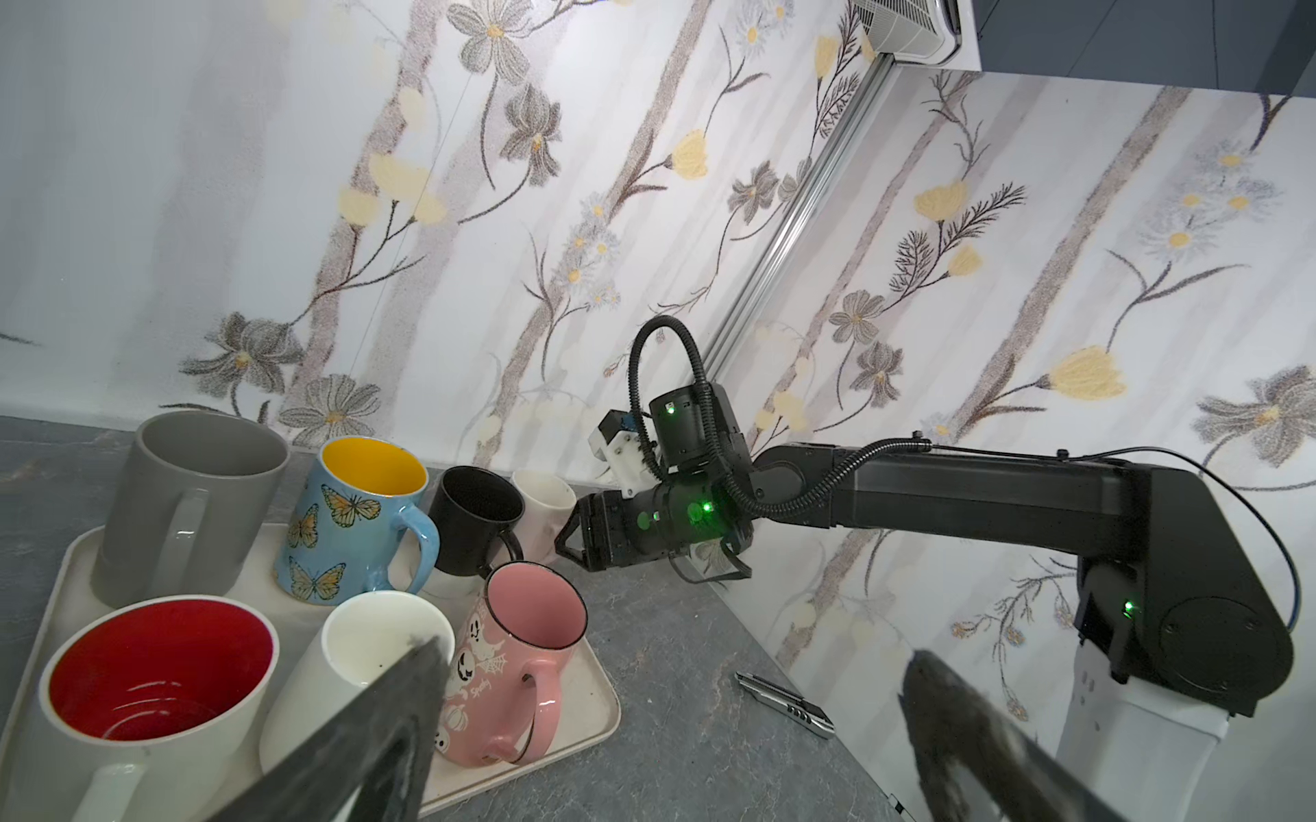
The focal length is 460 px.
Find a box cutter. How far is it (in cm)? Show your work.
Pixel: (785, 706)
Endpoints: (735, 673), (835, 730)
Span in pixels = sqrt((835 - 735)^2 + (730 - 673)^2) = 115 px
Physical span ≈ 15.5 cm
Depth = focal length * physical span / span in pixels = 460 * 15.5 / 115 = 62.0 cm
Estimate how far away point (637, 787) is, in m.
0.411
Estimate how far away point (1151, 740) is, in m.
0.267
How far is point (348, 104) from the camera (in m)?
0.468
